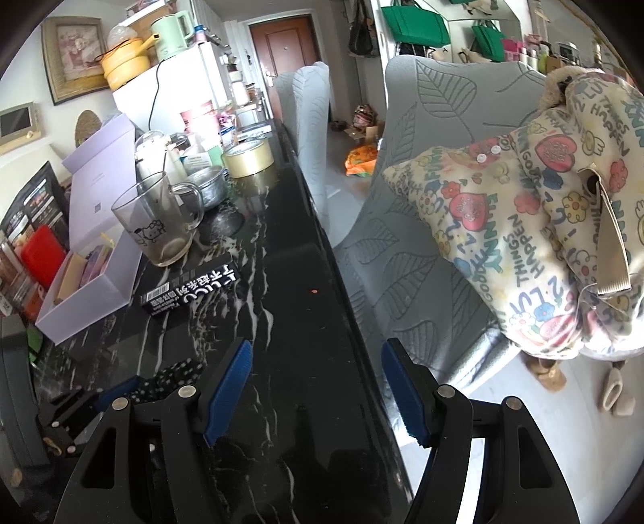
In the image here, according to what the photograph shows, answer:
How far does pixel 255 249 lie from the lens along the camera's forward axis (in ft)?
0.92

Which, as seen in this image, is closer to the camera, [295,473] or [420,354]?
[295,473]

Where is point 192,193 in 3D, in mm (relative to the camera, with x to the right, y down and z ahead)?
(-190, -125, 332)

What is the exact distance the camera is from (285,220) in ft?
1.02

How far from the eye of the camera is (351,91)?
7.853ft

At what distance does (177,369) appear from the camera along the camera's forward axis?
184 mm

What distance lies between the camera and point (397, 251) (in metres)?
0.37

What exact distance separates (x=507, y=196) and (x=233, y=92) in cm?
175.4

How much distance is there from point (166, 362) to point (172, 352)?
0.01 meters

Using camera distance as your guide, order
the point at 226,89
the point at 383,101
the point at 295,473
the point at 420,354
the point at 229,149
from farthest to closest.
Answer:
the point at 383,101, the point at 226,89, the point at 229,149, the point at 420,354, the point at 295,473

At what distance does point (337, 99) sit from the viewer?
2777mm

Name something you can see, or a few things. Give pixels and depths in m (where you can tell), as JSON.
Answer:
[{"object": "printed bag", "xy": [543, 226]}, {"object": "tape roll", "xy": [248, 159], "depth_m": 0.428}, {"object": "metal bowl", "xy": [209, 186], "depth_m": 0.339}]

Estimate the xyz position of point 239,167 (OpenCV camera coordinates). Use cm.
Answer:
(-15.1, -21.0, 43.6)

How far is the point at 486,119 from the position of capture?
0.654ft

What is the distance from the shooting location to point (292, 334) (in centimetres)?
19.6

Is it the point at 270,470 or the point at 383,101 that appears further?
the point at 383,101

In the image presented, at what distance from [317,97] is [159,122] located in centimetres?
80.2

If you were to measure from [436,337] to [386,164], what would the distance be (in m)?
0.30
